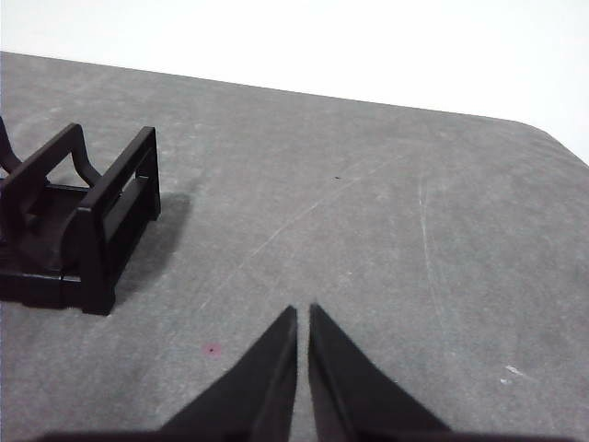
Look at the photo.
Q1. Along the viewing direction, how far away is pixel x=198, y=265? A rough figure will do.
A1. About 0.31 meters

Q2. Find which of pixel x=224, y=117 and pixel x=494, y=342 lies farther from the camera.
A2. Pixel x=224, y=117

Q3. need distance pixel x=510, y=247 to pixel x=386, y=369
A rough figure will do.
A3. About 0.21 meters

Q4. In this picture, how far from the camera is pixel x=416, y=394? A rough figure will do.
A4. About 0.25 meters

